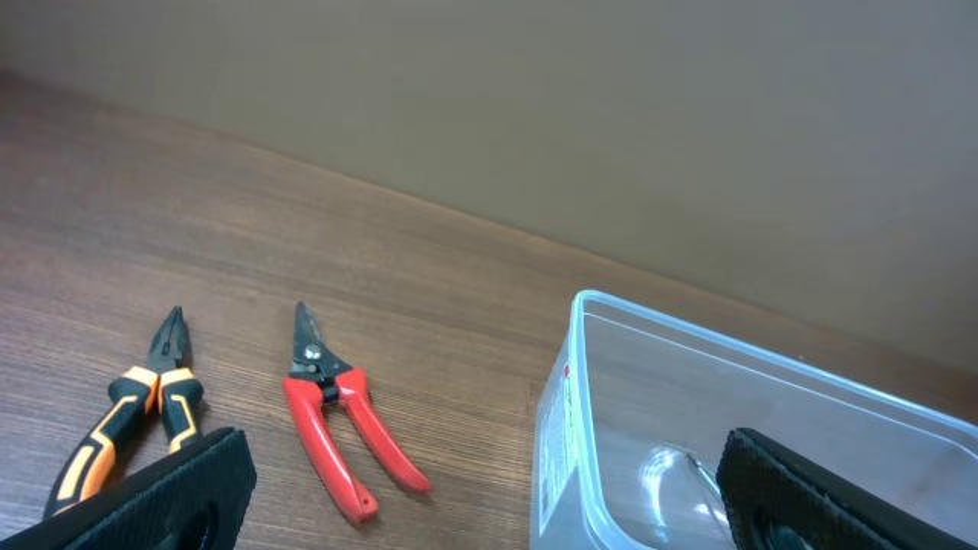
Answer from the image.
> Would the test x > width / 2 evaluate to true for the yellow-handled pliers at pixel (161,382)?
no
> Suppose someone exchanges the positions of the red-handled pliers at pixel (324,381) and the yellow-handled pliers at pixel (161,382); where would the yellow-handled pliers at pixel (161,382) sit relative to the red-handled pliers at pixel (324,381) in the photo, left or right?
right
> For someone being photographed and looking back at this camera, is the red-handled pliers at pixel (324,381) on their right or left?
right
